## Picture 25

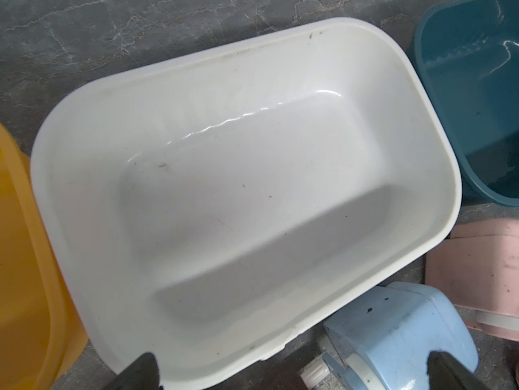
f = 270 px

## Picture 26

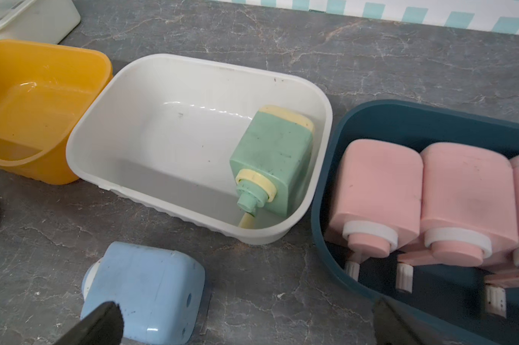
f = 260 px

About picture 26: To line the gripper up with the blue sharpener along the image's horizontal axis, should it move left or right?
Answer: left
